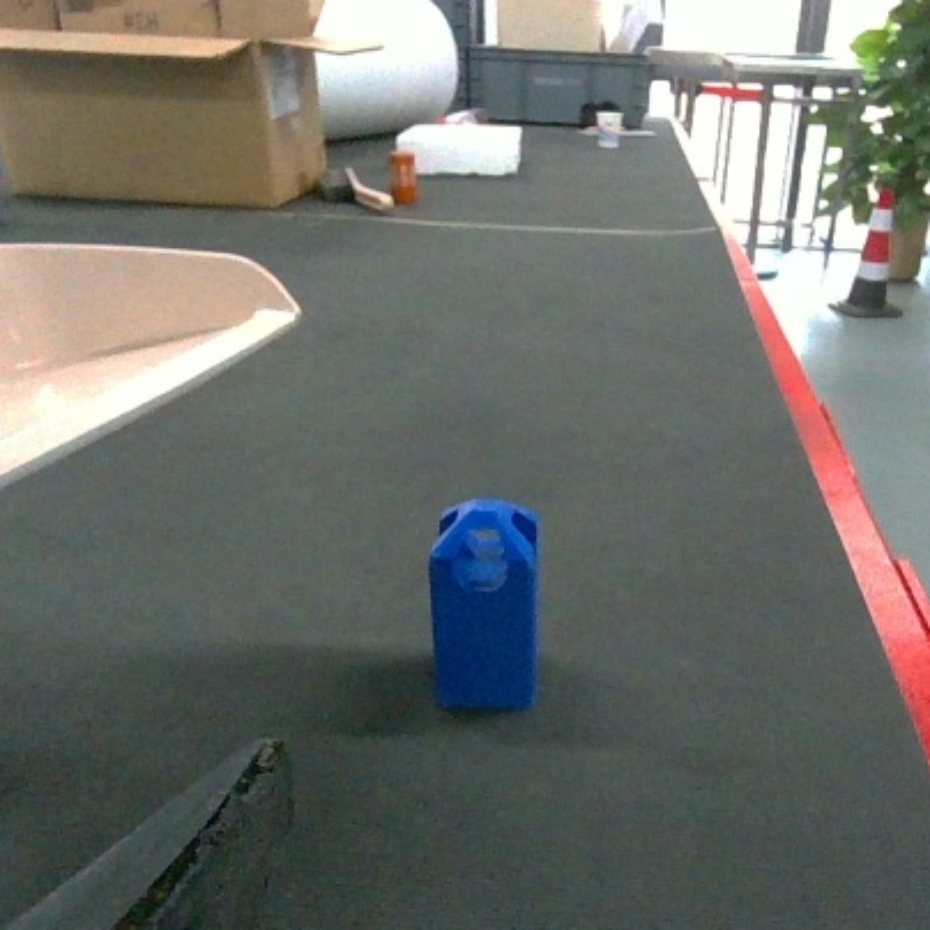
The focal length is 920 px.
[INFO] tool tip to the tray at [12, 364] along axis: 31 cm
[INFO] the tray at [12, 364] side-to-side offset: 27 cm to the left
